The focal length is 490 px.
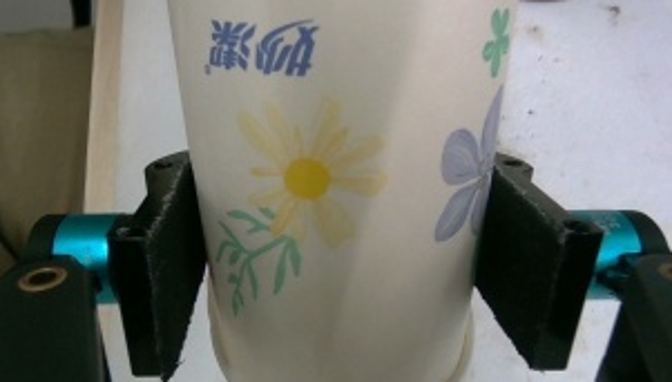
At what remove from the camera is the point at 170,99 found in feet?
0.729

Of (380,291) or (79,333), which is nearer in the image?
(79,333)

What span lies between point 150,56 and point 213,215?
170 millimetres

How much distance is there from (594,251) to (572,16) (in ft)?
0.768

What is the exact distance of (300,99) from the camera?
0.244ft

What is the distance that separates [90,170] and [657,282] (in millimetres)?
203

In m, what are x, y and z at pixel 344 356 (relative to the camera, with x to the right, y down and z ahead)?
(0.002, 0.031, 0.091)

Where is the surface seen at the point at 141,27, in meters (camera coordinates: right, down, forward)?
(-0.096, -0.081, 0.235)

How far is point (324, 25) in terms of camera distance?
0.230ft

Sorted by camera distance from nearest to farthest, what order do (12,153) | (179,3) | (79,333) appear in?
1. (79,333)
2. (179,3)
3. (12,153)

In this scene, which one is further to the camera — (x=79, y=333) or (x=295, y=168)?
(x=295, y=168)

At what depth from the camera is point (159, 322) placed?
7.9 cm

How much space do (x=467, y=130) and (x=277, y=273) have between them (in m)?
0.041

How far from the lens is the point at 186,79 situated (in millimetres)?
83

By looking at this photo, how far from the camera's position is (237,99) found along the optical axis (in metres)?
0.077

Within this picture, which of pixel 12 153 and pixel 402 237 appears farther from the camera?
pixel 12 153

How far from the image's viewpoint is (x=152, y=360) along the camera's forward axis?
81 millimetres

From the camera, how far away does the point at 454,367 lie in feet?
0.360

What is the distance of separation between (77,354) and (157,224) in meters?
0.029

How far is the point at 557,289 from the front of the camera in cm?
8.5

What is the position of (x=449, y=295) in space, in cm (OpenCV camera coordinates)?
(2.2, 2.1, 9.6)

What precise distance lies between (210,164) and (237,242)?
0.015 metres

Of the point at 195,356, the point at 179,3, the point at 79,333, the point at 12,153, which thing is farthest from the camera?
the point at 12,153
